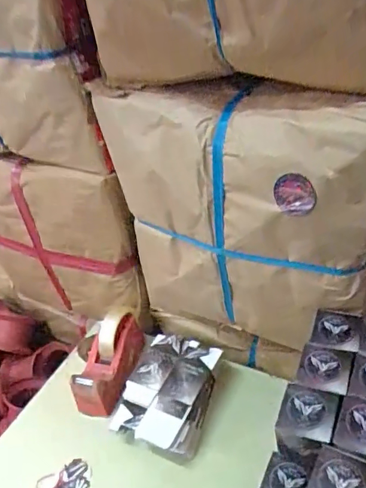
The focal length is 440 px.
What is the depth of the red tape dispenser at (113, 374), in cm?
75.9
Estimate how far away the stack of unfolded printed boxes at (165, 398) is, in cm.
70.5
